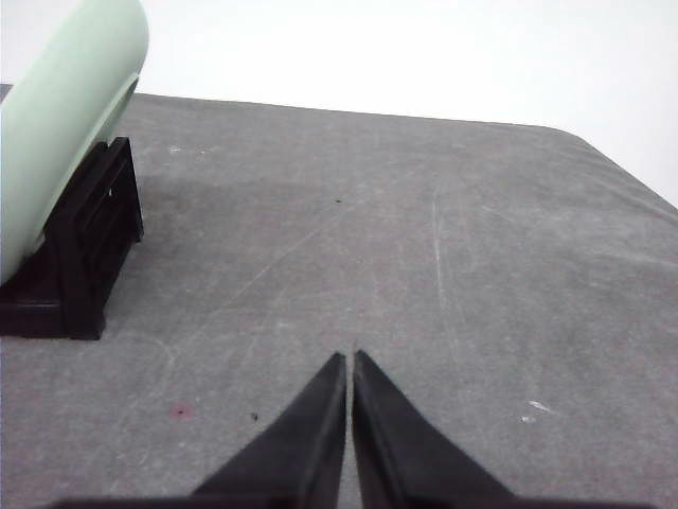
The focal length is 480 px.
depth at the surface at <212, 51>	63.5 centimeters.
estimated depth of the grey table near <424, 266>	37.7 centimeters.
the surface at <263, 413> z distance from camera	24.9 centimeters.
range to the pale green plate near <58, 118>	20.3 centimeters.
